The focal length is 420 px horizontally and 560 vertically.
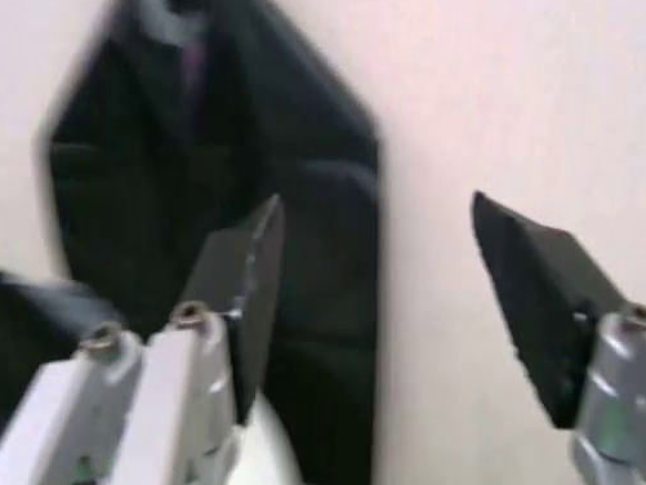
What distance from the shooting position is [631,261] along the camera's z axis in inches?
11.19

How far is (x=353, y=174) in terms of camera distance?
12.00 inches

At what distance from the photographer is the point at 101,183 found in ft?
1.18

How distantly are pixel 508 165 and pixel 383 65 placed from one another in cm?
10.3

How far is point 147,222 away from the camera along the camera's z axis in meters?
0.36

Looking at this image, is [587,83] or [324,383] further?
[324,383]

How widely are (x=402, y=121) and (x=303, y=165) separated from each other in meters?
0.08

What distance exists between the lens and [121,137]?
34.1cm

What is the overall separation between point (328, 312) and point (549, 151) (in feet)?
0.60

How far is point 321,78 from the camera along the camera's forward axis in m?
0.29

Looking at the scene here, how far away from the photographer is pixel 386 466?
1.287 ft

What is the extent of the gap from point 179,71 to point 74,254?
0.17 m

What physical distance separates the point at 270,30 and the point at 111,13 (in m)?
0.13

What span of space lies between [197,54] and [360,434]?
26.2 centimetres

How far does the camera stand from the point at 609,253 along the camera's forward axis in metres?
0.29

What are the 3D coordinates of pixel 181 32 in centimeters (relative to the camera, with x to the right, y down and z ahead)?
(-10.3, -11.4, 30.2)

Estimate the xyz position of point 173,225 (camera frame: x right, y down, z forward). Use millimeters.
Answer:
(-125, -11, 352)

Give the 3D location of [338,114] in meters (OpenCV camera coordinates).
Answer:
(0.011, -0.069, 0.297)

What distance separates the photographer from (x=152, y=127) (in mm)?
331

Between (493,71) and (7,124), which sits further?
(7,124)
